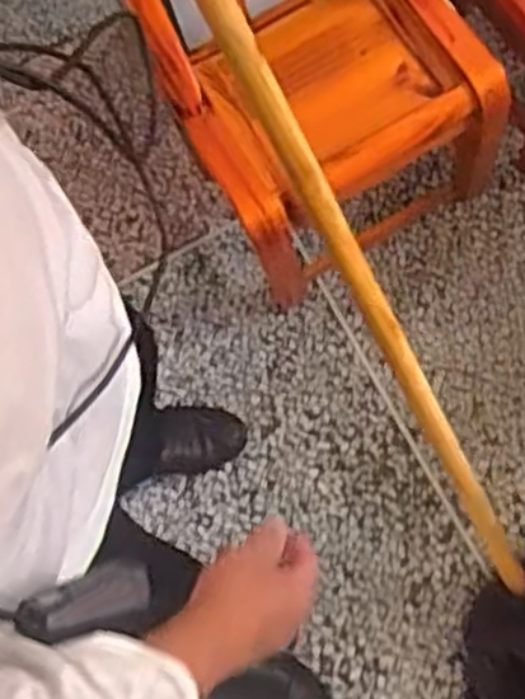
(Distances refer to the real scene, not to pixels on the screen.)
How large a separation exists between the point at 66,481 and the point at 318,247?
1046 mm

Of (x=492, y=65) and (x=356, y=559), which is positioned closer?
(x=492, y=65)

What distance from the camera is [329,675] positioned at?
1.455 meters

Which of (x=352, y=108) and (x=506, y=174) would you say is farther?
(x=506, y=174)

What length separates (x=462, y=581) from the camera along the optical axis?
1441 mm

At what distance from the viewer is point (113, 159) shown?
1810 mm

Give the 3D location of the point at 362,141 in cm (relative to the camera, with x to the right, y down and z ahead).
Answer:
(14.5, -30.1, 122.8)

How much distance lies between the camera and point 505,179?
1.602 m

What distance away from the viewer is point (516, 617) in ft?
4.374

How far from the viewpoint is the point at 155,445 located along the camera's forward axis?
4.968 feet

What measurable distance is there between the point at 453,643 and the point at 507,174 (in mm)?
806

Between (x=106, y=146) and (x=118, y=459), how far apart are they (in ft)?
4.040

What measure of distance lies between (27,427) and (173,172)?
4.457 ft

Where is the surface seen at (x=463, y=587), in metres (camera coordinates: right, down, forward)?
(0.317, 0.362, 1.438)

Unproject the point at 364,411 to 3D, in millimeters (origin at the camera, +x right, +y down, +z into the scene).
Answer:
(175, 99, 1523)

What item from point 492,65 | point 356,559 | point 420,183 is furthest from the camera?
point 420,183

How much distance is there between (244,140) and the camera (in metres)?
1.196

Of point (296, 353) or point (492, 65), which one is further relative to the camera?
point (296, 353)

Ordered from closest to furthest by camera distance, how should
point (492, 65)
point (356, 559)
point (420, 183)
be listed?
1. point (492, 65)
2. point (356, 559)
3. point (420, 183)

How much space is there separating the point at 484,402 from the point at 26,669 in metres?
1.103

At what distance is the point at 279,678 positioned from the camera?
1.404 metres

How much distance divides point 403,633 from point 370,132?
776mm

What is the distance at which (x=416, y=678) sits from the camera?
1.431 metres
